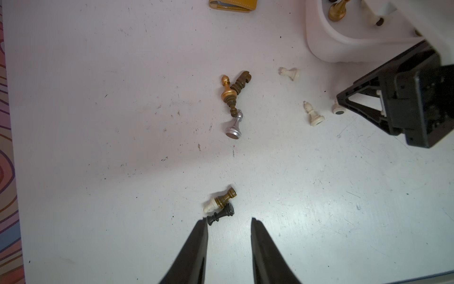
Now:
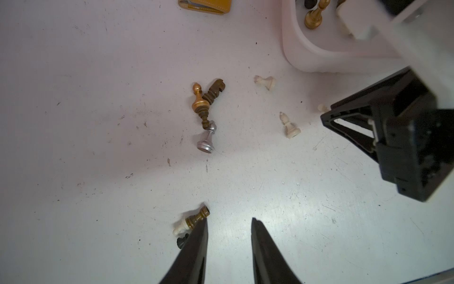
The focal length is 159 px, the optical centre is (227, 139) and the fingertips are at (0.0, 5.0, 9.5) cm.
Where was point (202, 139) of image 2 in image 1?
[230, 126]
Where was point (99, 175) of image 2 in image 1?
[138, 157]
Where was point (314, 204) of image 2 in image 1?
[338, 190]
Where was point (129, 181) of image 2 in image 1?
[164, 163]
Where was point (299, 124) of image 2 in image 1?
[322, 112]
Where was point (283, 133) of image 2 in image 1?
[307, 121]
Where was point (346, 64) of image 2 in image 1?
[370, 51]
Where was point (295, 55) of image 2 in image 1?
[318, 46]
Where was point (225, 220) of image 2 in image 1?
[250, 202]
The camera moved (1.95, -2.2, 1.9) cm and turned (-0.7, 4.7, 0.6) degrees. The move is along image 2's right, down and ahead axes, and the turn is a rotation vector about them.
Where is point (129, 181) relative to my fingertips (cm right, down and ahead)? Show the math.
In image 1: (164, 163)
Lens distortion: small
Without the rotation = (164, 163) rotated by (0.7, -4.7, -0.6) degrees = (149, 163)
Disparity in x = 149 - 129 = 20 px
Pixels from centre = 149 - 227 = -78 px
Depth = (focal length * move right - pixels from centre * move ahead) / disparity = (159 * 1.95 - (-78) * 1.9) / 20 = (310.05 - (-148.2)) / 20 = 458.25 / 20 = 22.9 cm
Right of the camera: about -14.2 cm
Down from the camera: about 5.6 cm
Offset = (right, down, depth) - fingertips = (-14.2, 5.6, 22.9) - (0.0, 5.0, 9.5) = (-14.2, 0.6, 13.4) cm
If I closed now, would that point be between the fingertips? no
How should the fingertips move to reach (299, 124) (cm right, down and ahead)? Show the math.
In image 1: (322, 112)
Lens distortion: small, but non-square pixels can throw off triangulation
Depth by eye: about 23.8 cm
Right of the camera = (x - centre x) * depth / focal length = (299 - 227) * 23.8 / 159 = 10.8 cm
Down from the camera = (y - centre y) * depth / focal length = (124 - 139) * 23.8 / 159 = -2.2 cm
Offset = (right, down, depth) - fingertips = (10.8, -2.2, 23.8) - (0.0, 5.0, 9.5) = (10.8, -7.2, 14.3) cm
If I closed now, would that point be between the fingertips? no
